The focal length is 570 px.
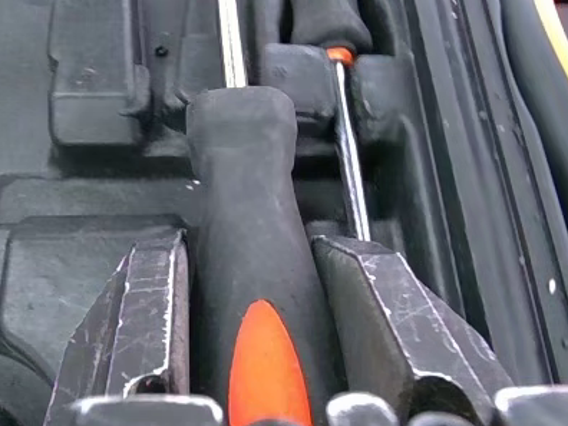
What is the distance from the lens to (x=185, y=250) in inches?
3.69

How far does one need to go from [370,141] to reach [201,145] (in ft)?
0.156

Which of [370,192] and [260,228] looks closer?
[260,228]

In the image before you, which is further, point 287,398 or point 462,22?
point 462,22

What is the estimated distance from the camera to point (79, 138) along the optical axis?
119 mm

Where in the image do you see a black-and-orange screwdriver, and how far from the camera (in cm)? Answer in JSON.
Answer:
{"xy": [250, 324], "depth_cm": 8.0}

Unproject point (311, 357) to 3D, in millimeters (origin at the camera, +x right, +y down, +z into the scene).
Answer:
(4, 20, 79)

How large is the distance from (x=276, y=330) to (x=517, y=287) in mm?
57

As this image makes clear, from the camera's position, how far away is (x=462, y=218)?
118mm

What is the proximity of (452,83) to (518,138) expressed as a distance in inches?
0.72

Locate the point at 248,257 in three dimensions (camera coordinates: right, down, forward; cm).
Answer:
(-0.5, 0.7, 8.8)

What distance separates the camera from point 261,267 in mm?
87

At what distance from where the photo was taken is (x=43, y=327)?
102 millimetres

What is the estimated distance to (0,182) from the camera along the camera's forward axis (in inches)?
5.06

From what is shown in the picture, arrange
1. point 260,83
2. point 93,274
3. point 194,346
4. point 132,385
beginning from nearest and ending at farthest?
point 132,385, point 194,346, point 93,274, point 260,83

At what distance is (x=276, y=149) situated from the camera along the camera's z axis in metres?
0.098

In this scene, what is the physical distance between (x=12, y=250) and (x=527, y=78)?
0.387ft

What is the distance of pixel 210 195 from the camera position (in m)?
0.096
